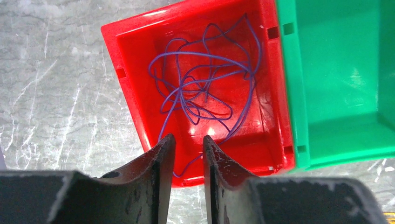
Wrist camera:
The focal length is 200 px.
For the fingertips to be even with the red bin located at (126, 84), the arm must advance 0.033 m.
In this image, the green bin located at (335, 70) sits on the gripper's right.
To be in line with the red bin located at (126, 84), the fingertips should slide 0.049 m left.
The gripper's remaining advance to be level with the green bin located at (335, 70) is 0.085 m.
